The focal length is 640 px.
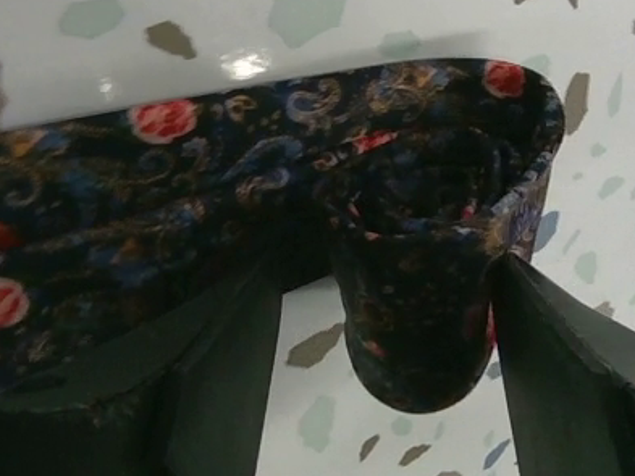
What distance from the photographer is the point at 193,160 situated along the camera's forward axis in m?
0.132

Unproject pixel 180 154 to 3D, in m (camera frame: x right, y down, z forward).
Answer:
(-0.027, -0.017, 0.130)

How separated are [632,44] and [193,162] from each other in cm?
14.9

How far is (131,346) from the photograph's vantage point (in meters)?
0.095

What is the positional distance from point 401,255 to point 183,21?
0.062 m

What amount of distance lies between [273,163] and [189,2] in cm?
3.8

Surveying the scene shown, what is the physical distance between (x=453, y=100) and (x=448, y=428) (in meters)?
0.133

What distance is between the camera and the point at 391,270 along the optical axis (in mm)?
123

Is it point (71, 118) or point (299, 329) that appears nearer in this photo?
point (71, 118)

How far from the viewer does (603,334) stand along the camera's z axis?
9.1 cm

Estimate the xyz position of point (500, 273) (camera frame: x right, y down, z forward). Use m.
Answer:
(0.040, 0.008, 0.136)

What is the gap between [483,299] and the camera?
0.133m

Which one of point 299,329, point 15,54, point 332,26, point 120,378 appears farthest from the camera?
point 299,329

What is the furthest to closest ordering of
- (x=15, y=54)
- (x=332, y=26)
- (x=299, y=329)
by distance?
1. (x=299, y=329)
2. (x=332, y=26)
3. (x=15, y=54)

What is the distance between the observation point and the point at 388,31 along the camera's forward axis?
14.6cm

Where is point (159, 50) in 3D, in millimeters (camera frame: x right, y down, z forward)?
(-30, -36, 124)

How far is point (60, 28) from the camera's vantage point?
0.114m

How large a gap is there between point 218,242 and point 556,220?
12.9 centimetres

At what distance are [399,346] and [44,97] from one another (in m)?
0.084

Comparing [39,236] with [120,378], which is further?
[39,236]

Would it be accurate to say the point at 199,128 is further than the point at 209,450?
Yes

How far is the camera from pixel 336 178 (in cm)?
14.4

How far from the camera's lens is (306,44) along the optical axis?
0.138 m
